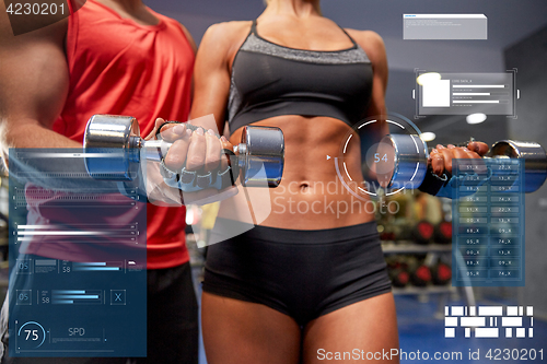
What would you say the width of the dumbbell weight plate near x=112, y=148 is, in inches?
3.2 inches
Tell me the distance between the black sports bra near x=298, y=82 and the dumbbell near x=131, y=150. Give it in inches.
16.4 inches
how far is the dumbbell weight plate near x=112, y=148 from the fitness clothing near x=298, y=269 in real life
Give it in inches.
17.5 inches
how long the fitness clothing near x=298, y=269 is, in inches?
14.2 inches
